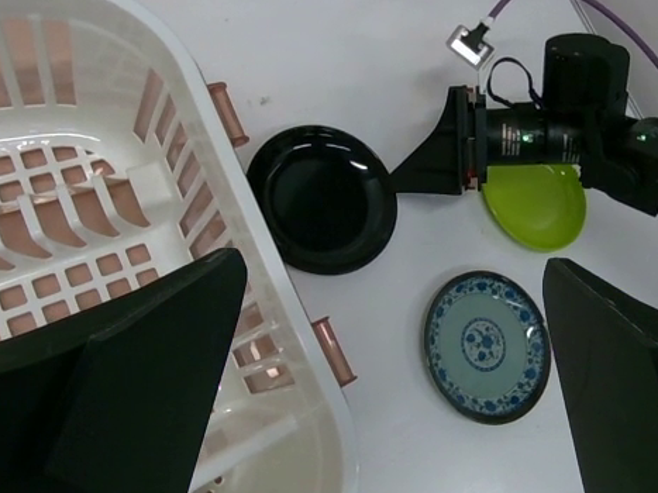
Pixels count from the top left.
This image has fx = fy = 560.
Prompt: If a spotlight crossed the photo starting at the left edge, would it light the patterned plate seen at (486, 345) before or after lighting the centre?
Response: after

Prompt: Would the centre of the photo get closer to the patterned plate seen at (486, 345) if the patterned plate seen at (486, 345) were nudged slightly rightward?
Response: no

